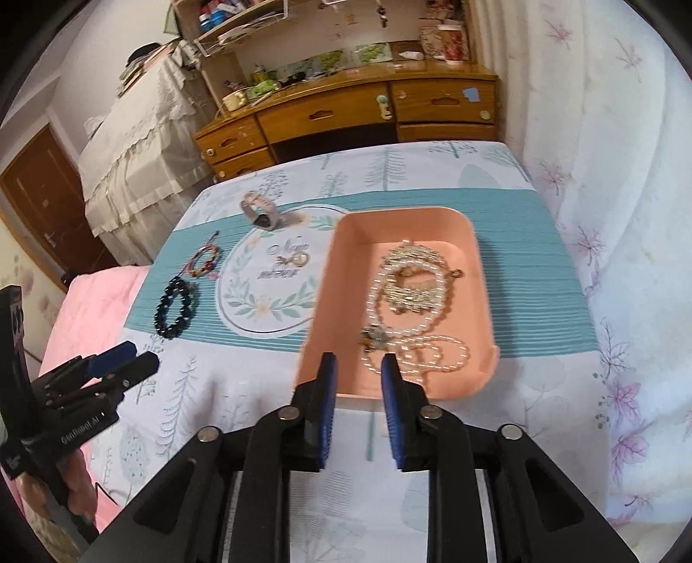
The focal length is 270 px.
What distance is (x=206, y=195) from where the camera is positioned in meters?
0.504

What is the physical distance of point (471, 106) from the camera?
616mm

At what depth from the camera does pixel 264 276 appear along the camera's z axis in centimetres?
30.2

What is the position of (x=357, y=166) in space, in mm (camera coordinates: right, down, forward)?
(-1, -214, 396)

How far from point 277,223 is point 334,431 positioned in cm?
28.6

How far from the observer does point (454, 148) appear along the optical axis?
37.6 centimetres

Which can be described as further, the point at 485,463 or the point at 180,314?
the point at 180,314

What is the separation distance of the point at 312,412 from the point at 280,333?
18.4 cm

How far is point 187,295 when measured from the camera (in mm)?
304

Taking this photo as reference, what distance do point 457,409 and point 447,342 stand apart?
0.180ft

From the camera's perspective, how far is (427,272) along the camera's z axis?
24.8cm

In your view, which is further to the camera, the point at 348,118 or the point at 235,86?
the point at 235,86

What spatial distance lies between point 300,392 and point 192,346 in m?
0.254

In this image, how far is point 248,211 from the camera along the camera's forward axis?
353 mm

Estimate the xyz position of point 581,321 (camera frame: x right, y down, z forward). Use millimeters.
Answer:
(208, 22, 180)

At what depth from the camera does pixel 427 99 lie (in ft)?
2.086

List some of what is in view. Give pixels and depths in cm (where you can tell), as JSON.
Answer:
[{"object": "wooden dresser", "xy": [346, 117], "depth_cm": 74.2}, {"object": "pink watch", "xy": [262, 212]}, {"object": "peach tray", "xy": [478, 278], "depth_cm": 18.9}, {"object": "black bead bracelet", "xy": [175, 309]}, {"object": "red cord bracelet", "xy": [203, 260]}]

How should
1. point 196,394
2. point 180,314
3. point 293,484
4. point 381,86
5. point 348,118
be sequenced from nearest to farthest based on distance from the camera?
point 293,484, point 196,394, point 180,314, point 381,86, point 348,118
